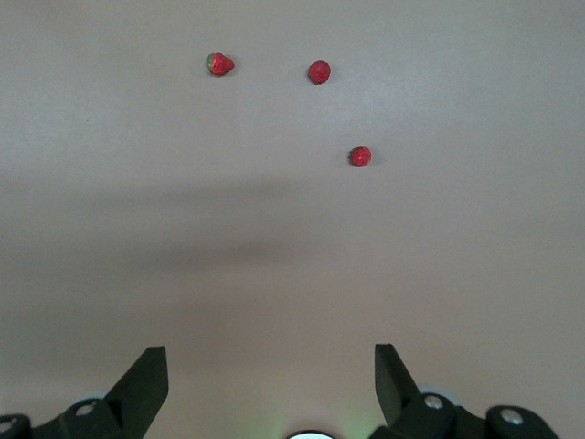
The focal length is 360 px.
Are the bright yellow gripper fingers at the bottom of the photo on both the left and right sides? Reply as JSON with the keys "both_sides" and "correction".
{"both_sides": true, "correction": "The gripper fingers are black, not yellow."}
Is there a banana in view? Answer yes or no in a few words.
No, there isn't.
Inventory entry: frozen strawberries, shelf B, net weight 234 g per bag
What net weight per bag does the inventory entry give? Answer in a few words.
234 g
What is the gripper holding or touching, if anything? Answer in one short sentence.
The gripper is not holding anything.
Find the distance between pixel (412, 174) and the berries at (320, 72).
8.4 in
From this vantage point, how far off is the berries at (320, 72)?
20.4 in
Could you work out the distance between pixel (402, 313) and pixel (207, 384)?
15.6 in
